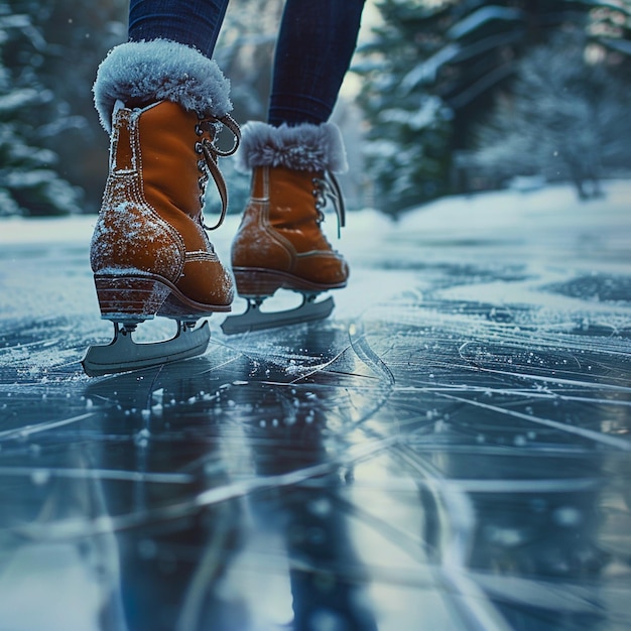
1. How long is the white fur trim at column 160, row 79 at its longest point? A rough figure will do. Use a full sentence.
Along its longest axis, the white fur trim at column 160, row 79 measures 125 mm.
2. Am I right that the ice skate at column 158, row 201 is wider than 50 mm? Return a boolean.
True
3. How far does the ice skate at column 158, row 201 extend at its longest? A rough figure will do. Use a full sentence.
The true length of the ice skate at column 158, row 201, not its pixel size, is 304 mm.
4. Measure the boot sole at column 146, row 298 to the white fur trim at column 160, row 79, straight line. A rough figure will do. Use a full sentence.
The distance of the boot sole at column 146, row 298 from the white fur trim at column 160, row 79 is about 207 mm.
